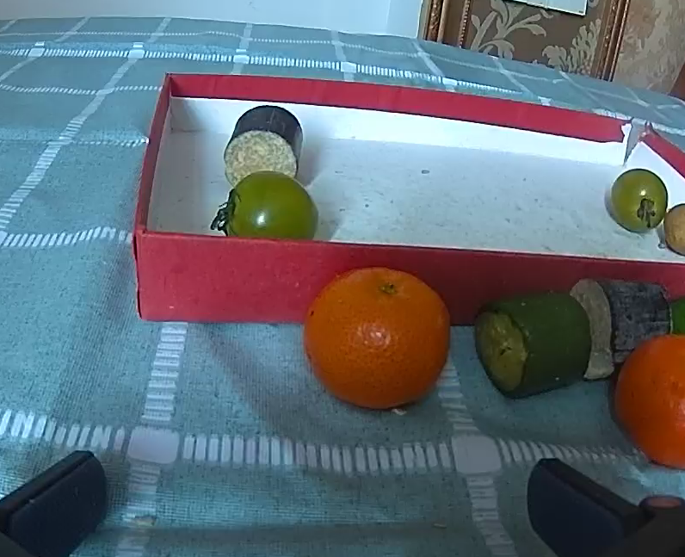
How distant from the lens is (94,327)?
20.1 cm

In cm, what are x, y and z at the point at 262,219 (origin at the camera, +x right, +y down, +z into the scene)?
(-2.8, -2.1, 22.5)

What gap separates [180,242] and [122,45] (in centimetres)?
39.9

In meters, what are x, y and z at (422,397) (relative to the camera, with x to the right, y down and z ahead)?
(0.023, 0.034, 0.185)

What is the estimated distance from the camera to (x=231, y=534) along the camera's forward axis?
0.14 m

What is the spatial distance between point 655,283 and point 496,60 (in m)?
0.53

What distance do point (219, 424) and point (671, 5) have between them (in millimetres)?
1280

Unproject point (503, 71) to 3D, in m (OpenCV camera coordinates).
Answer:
(0.170, -0.218, 0.636)

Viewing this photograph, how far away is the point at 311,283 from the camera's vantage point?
205 millimetres

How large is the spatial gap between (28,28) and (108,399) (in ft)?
1.85

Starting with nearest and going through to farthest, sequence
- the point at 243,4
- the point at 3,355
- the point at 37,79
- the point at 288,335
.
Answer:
the point at 3,355 < the point at 288,335 < the point at 37,79 < the point at 243,4

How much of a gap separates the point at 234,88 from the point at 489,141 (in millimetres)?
160

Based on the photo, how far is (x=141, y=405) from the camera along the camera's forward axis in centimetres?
17.6

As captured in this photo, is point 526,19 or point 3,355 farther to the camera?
point 526,19

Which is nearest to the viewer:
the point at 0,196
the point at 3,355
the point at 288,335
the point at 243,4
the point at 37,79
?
the point at 3,355

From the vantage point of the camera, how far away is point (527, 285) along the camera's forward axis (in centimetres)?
21.9

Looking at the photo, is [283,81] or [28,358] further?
[283,81]

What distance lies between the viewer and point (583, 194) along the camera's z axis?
362 millimetres

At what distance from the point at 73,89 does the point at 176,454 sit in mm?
337

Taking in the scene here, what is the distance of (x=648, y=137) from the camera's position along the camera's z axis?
404mm

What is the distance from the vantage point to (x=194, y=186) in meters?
0.29

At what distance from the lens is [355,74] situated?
1.709 ft

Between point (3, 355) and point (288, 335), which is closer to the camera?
point (3, 355)
